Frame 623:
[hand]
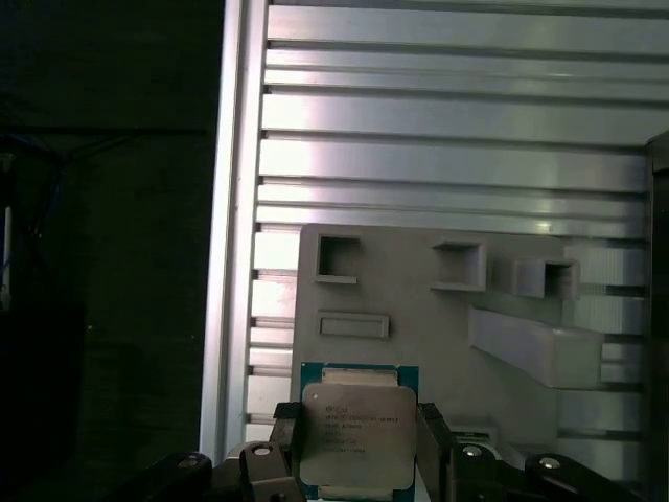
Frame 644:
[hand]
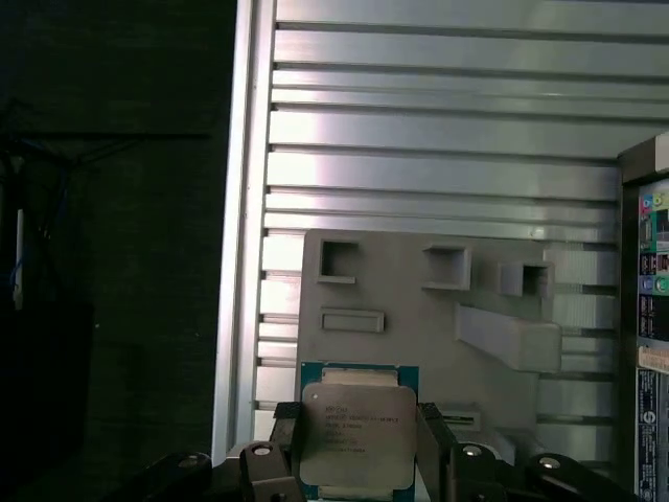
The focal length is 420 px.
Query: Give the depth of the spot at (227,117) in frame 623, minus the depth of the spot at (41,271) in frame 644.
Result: -0.865 metres
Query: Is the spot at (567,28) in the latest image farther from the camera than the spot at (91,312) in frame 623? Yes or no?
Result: No
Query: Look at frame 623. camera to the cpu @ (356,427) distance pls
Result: 0.152 metres
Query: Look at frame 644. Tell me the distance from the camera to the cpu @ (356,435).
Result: 0.152 metres
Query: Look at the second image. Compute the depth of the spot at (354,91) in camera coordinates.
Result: 0.393 metres
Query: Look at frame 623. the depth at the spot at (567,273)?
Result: 0.306 metres
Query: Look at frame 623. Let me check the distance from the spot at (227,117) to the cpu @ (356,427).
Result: 0.289 metres
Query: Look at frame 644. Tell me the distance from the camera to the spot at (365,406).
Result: 0.152 metres
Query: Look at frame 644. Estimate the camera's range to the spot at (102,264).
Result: 1.229 metres
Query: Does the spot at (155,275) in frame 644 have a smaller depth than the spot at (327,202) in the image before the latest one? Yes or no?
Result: No
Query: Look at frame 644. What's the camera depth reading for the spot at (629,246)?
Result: 0.361 metres
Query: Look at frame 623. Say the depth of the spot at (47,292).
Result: 1.180 metres
